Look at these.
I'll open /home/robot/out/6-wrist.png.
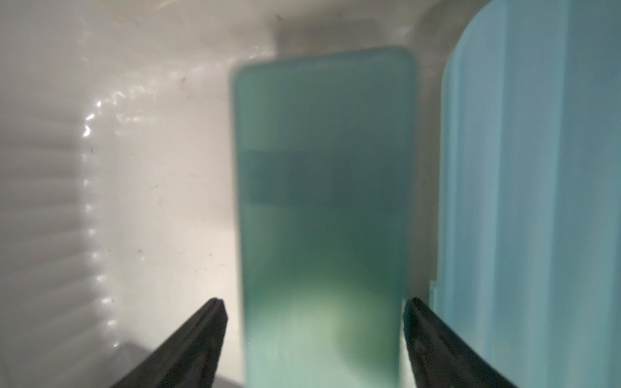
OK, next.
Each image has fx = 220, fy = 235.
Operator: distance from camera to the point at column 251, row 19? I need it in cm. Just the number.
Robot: 9.6
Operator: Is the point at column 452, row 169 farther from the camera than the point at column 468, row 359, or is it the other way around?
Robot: point at column 452, row 169
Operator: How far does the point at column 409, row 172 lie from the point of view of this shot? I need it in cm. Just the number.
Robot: 9.3
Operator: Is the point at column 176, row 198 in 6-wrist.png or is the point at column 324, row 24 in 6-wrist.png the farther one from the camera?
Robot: point at column 176, row 198 in 6-wrist.png
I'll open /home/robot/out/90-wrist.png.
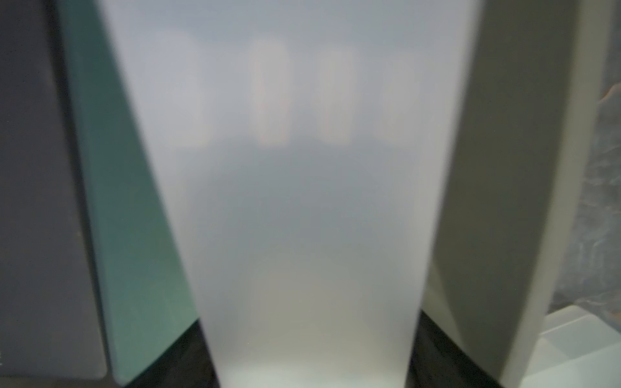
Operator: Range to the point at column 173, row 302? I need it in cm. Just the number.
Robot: 13.6
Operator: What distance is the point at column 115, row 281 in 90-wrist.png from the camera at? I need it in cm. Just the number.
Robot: 13.3
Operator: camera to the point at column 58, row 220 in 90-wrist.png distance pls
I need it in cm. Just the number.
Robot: 12.5
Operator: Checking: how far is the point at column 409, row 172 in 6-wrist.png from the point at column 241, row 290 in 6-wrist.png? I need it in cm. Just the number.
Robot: 10.7
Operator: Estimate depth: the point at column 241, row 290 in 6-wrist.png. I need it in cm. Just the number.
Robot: 12.6
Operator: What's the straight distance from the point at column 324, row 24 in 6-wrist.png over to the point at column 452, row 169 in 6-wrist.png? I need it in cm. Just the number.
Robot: 7.7
